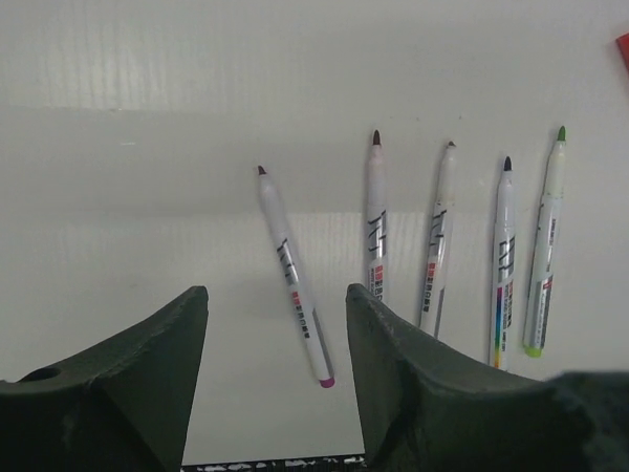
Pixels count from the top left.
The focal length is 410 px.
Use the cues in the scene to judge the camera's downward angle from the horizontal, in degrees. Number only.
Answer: 68
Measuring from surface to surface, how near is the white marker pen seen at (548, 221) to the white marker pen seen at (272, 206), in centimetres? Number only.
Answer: 11.5
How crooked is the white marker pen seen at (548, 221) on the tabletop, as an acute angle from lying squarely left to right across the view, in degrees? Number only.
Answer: 87
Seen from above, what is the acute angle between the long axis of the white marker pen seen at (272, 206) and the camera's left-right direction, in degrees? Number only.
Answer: 76
